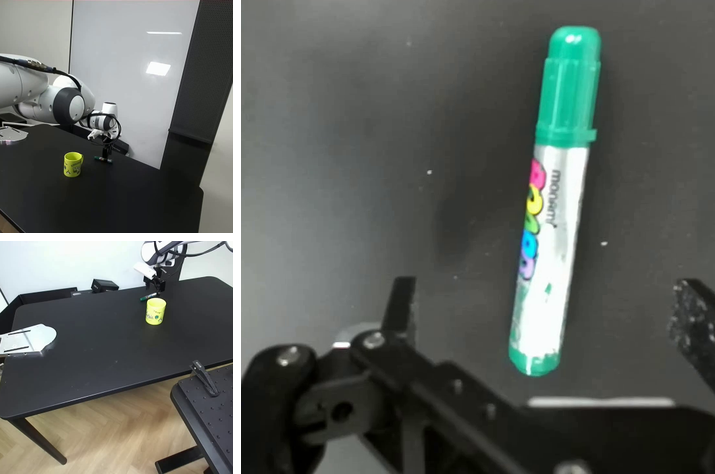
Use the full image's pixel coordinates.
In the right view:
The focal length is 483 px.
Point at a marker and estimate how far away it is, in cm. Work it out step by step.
Position in the image: (557, 204)
Endpoints: (527, 197), (581, 204)
Apparent span = √((581 − 527)² + (204 − 197)²) = 54 px
Real span ≈ 1.7 cm
Depth = focal length × real span / apparent span = 483 × 1.7 / 54 = 15.2 cm
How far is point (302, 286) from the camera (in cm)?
17.8
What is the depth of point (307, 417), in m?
0.106
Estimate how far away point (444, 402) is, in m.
0.088
